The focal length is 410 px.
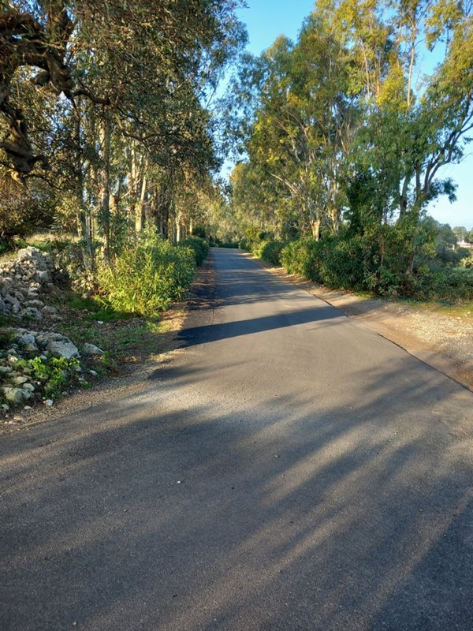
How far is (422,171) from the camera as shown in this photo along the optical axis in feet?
52.1

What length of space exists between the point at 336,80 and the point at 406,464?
2148 cm

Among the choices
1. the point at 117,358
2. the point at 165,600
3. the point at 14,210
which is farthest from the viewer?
the point at 14,210

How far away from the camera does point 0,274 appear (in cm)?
1129

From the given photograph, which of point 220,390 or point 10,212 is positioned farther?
point 10,212

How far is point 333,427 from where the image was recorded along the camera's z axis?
461 cm

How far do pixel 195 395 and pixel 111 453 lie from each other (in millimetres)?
1739

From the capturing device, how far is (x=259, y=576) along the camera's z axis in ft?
8.10

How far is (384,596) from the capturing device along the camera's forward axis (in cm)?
236

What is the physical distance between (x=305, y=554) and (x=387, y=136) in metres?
14.9

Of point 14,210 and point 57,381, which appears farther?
point 14,210

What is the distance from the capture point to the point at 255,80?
2539 centimetres

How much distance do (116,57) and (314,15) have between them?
1982 centimetres

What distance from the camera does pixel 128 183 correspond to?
794 inches

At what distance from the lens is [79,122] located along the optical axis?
32.4 ft

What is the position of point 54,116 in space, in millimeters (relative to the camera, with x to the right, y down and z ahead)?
(-4292, -4702, 9695)

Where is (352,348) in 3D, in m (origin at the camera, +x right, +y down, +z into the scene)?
(2.40, 0.68, 8.48)

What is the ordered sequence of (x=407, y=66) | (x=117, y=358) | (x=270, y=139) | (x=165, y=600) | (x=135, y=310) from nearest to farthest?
1. (x=165, y=600)
2. (x=117, y=358)
3. (x=135, y=310)
4. (x=407, y=66)
5. (x=270, y=139)

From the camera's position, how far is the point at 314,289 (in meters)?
19.2

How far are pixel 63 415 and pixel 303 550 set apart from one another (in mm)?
3156

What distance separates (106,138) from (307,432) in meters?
10.3

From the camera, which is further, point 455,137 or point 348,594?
point 455,137

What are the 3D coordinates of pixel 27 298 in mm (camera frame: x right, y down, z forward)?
(-5373, -437, 10578)
